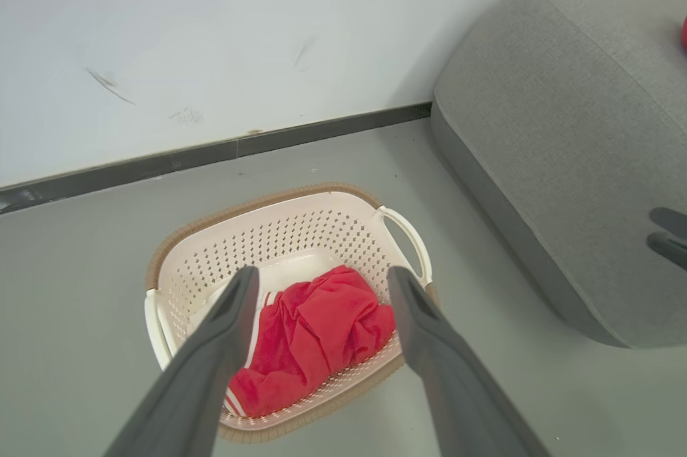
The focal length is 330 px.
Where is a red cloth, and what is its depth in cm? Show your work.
Location: (326, 324)
Edge pixels: (277, 295), (327, 377)
Apparent span = √((327 − 277)² + (377 − 295)²) = 96 px
Actual span ≈ 11.8 cm
Distance from the camera = focal length × actual span ÷ apparent span = 330 × 11.8 ÷ 96 = 40.6 cm
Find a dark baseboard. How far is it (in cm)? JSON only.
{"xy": [126, 170], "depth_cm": 46.5}
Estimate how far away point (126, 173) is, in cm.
46.8
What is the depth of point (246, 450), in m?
0.376
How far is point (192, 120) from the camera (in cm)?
45.0
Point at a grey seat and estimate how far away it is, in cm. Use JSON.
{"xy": [589, 133], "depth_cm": 40.1}
